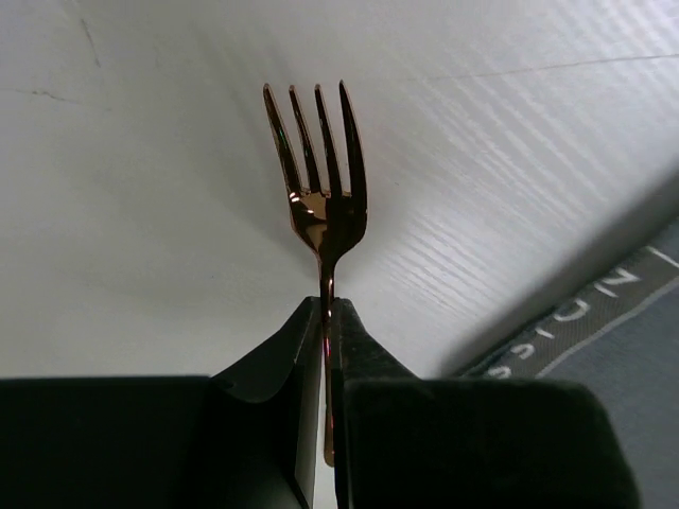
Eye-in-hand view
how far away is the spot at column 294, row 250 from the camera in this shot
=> 15.1 centimetres.
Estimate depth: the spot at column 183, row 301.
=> 17.2 centimetres.
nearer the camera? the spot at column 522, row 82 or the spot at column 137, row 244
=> The spot at column 522, row 82.
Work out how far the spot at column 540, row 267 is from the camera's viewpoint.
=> 14.2 centimetres.
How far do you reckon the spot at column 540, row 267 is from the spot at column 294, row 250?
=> 8.6 centimetres.
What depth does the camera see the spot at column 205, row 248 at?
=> 15.5 centimetres.
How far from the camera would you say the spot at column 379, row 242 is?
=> 14.4 centimetres.
